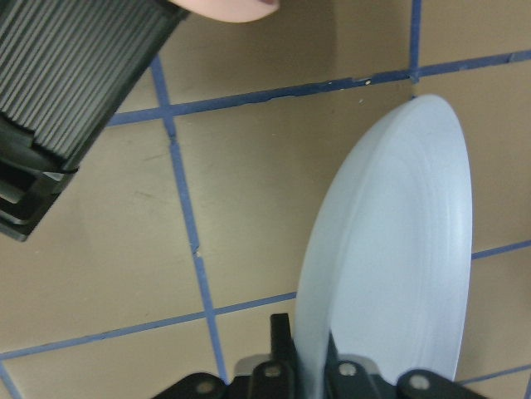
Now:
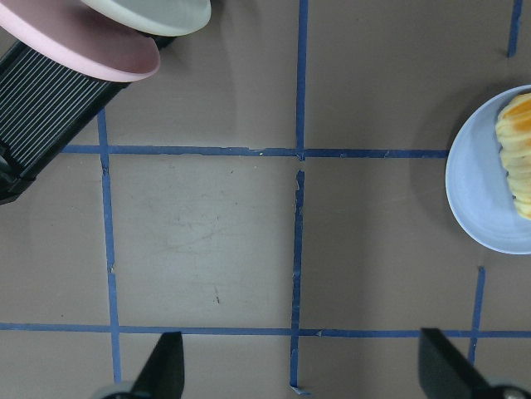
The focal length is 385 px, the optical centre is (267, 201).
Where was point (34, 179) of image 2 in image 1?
[77, 169]
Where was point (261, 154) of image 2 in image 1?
[368, 82]
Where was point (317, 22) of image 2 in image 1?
out of view
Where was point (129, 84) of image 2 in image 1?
[188, 14]
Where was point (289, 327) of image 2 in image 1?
hidden
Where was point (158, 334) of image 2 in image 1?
[260, 307]
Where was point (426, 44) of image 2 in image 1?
out of view
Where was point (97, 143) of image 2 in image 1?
[156, 105]
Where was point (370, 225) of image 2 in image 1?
[486, 145]
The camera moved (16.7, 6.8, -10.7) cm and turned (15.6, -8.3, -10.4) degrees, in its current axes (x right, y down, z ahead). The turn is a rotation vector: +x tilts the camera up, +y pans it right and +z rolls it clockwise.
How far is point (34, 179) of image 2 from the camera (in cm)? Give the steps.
In image 1: (77, 169)
Lens distortion: small
Corrected for the turn = (77, 169) rotated by (-15.6, 8.3, 10.4) degrees = (141, 246)
Parallax in x = 141 − 34 = 107 px
Pixels from centre = 141 − 267 = -126 px
Depth = (focal length × move right − pixels from centre × move ahead) / parallax = (385 × 16.7 − (-126) × (-10.7)) / 107 = (6429.5 − 1348.2) / 107 = 5081.3 / 107 = 47.5 cm
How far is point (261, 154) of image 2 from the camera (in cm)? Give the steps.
In image 1: (368, 82)
Lens distortion: small
Corrected for the turn = (368, 82) rotated by (-15.6, 8.3, 10.4) degrees = (436, 212)
Parallax in x = 436 − 261 = 175 px
Pixels from centre = 436 − 267 = 169 px
Depth = (focal length × move right − pixels from centre × move ahead) / parallax = (385 × 16.7 − 169 × (-10.7)) / 175 = (6429.5 − (-1808.3)) / 175 = 8237.8 / 175 = 47.1 cm
